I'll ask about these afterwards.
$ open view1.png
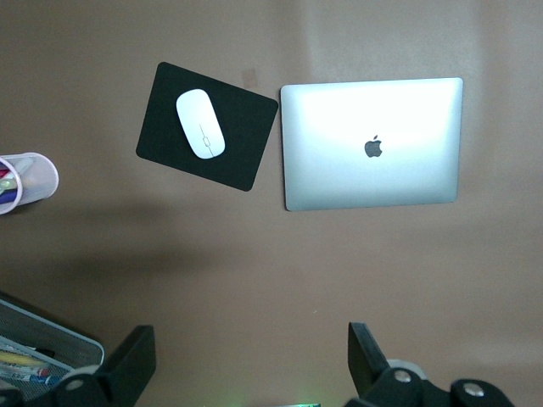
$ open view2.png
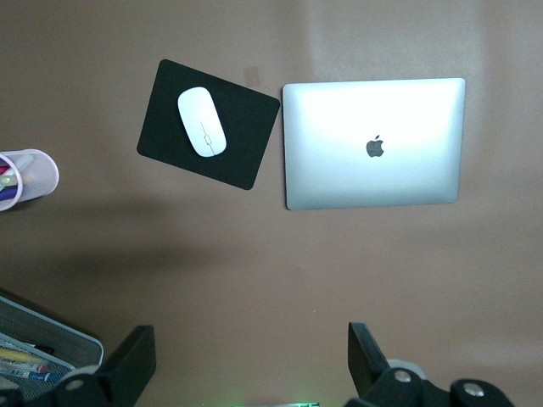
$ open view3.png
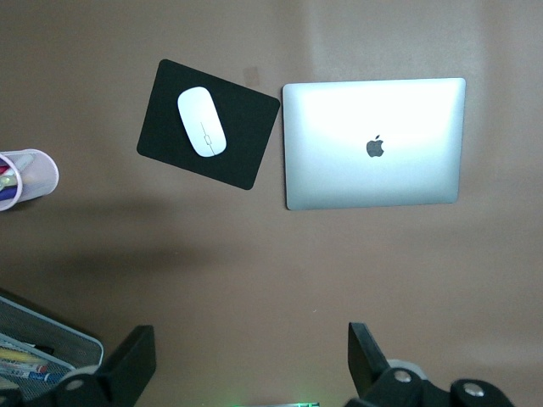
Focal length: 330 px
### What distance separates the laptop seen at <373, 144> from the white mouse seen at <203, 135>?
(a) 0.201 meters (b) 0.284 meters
b

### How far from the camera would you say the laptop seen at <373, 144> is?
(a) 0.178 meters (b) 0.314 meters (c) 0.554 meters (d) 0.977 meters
c

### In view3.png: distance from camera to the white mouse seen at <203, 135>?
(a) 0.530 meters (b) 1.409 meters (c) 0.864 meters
a

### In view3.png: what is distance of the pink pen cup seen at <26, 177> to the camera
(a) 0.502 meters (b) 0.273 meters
a

